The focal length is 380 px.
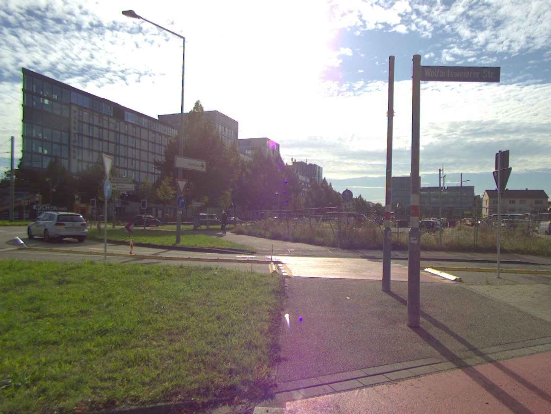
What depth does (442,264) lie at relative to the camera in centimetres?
1126

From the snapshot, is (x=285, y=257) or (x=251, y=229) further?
(x=251, y=229)

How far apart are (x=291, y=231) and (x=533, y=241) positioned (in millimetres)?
12468

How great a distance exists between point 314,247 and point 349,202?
3776 mm

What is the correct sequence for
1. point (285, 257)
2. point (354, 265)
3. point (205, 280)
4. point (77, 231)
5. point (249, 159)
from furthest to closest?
point (249, 159) → point (77, 231) → point (285, 257) → point (354, 265) → point (205, 280)

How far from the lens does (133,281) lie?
274 inches

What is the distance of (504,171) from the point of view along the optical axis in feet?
31.9

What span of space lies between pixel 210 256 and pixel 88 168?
72519 millimetres

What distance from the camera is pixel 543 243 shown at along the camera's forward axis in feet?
55.6

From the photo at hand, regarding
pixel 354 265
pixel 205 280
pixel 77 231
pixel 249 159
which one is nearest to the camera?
pixel 205 280

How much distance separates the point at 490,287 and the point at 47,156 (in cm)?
7621

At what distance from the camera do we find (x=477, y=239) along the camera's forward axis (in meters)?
17.1

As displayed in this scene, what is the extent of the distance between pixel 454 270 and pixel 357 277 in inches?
141

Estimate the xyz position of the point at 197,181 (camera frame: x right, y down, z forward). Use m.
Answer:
(-8.79, -2.79, 43.26)

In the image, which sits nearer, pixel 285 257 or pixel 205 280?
pixel 205 280

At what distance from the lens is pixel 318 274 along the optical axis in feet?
30.0

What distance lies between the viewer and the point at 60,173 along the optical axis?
67.4 m

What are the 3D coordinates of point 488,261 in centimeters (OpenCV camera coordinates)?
(764, 187, 1320)

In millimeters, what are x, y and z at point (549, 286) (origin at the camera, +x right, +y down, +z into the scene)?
(5518, 1540, 7373)

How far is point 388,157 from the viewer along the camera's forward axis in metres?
7.64

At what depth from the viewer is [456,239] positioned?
55.9ft

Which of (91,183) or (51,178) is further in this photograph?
(91,183)

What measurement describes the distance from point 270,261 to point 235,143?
47269 millimetres
